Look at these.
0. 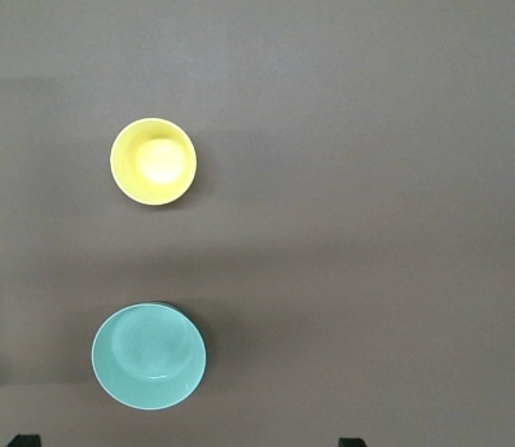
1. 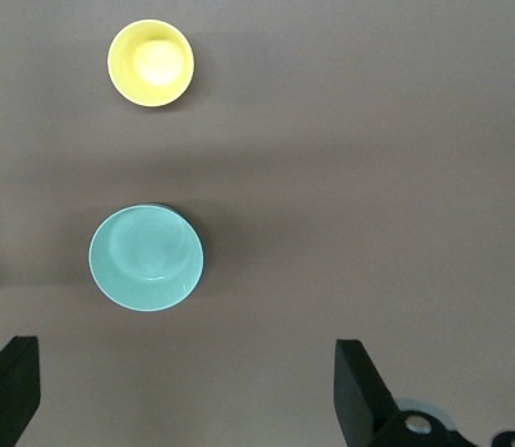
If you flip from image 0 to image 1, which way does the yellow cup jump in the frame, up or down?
up
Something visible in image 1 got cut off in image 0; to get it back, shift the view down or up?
down
